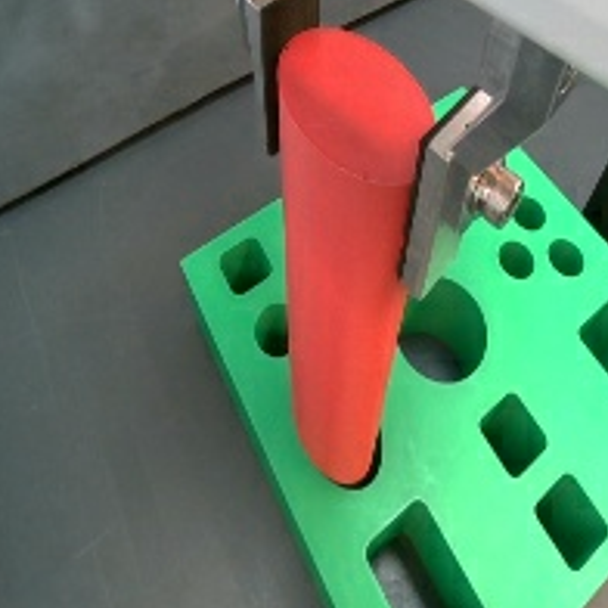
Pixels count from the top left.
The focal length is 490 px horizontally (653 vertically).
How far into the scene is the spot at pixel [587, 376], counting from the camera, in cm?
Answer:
Around 25.7 cm
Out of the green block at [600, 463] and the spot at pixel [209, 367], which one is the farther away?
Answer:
The spot at pixel [209, 367]
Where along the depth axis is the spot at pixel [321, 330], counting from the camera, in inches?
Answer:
Around 6.4 in
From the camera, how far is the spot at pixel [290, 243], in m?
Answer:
Around 0.154 m
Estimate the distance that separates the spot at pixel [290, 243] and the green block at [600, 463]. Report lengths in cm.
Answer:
Around 18.9 cm
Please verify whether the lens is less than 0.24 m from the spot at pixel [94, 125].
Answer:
No
